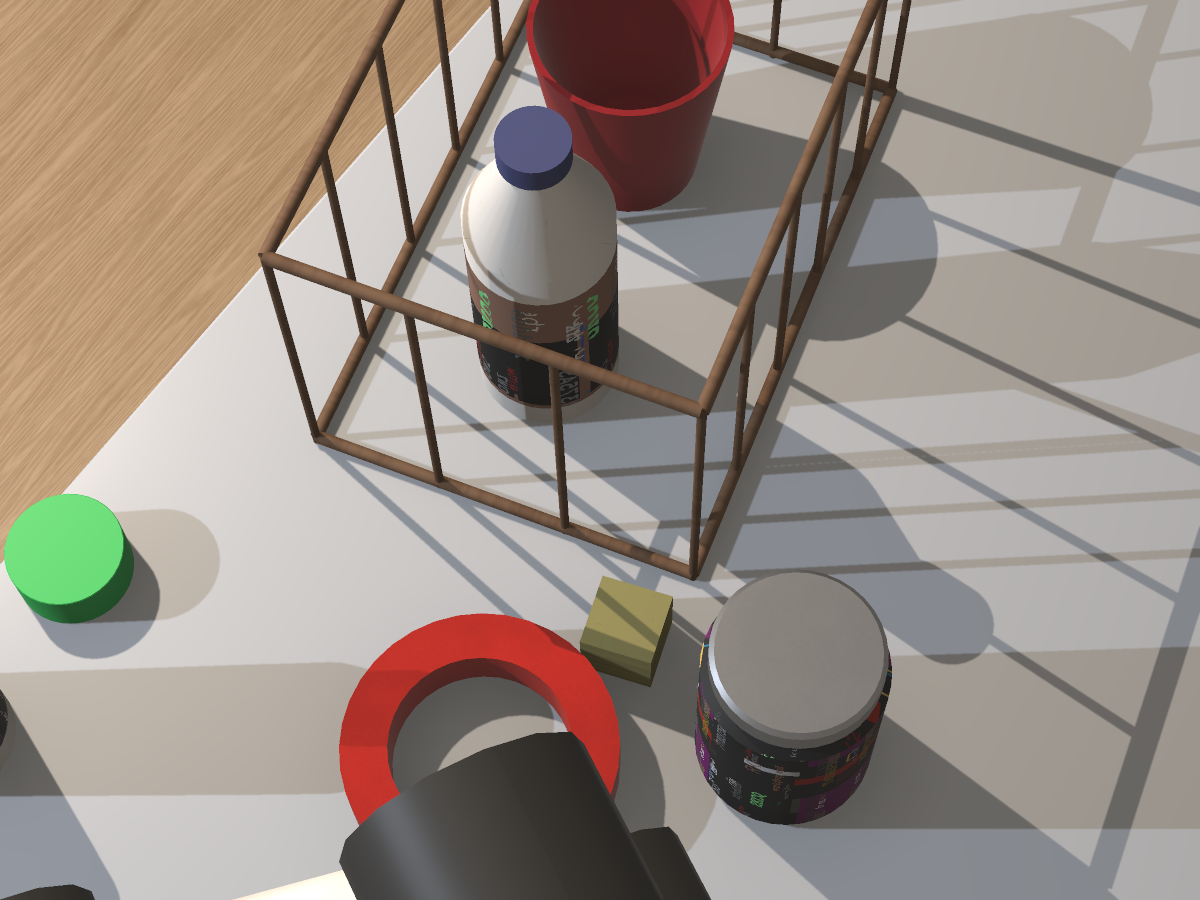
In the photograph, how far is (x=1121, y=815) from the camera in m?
1.007

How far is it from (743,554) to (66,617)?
0.960 feet

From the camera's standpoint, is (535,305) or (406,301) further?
(535,305)

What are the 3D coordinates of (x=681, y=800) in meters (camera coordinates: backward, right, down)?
(-1.013, 0.034, 0.146)

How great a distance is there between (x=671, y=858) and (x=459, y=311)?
1.194ft

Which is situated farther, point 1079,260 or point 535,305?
point 1079,260

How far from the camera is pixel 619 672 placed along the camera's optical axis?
1.028 m

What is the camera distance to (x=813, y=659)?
0.917 metres

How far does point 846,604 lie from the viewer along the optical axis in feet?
3.036

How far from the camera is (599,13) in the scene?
1.096m

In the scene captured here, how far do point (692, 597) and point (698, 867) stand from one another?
4.67 inches

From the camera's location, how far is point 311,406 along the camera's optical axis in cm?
105.0

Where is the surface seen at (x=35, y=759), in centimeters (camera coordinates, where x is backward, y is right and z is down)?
(-102.4, -23.8, 13.0)

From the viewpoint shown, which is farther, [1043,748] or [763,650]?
[1043,748]

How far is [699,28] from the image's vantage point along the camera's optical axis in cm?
108.5

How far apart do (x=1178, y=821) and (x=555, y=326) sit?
32.9cm

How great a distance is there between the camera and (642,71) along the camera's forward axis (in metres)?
1.133
